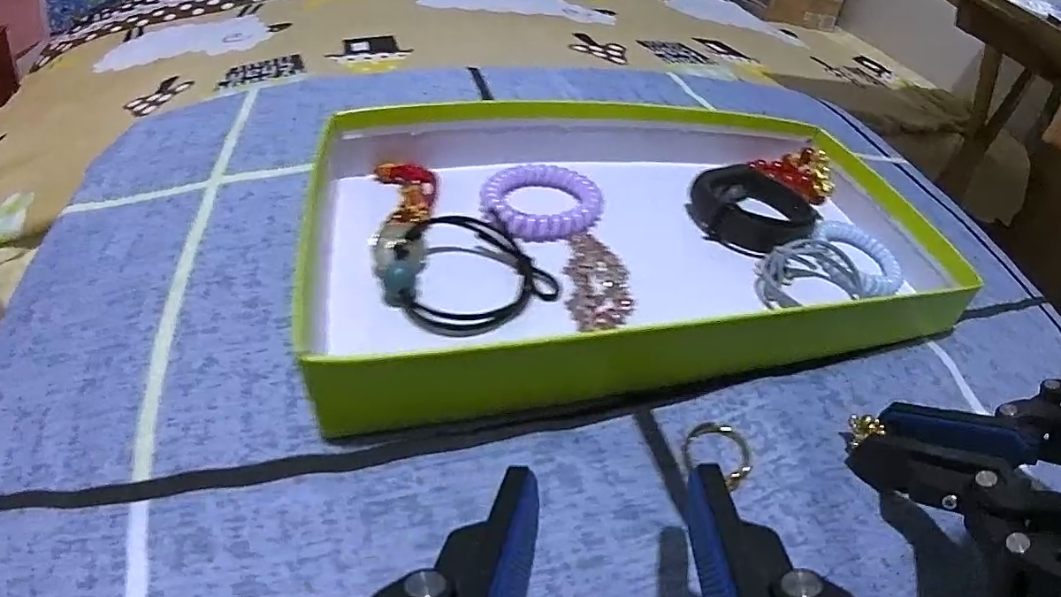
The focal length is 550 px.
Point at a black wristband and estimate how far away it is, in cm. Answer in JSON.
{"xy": [717, 194], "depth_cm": 24.8}
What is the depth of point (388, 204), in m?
0.22
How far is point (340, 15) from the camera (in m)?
0.63
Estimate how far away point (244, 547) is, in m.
0.11
